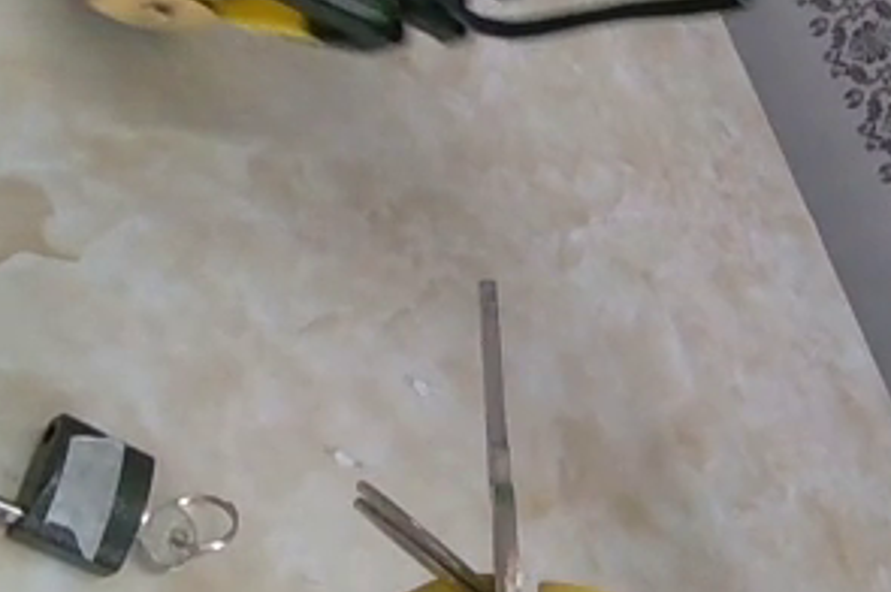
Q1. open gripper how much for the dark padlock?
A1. 1.2 in

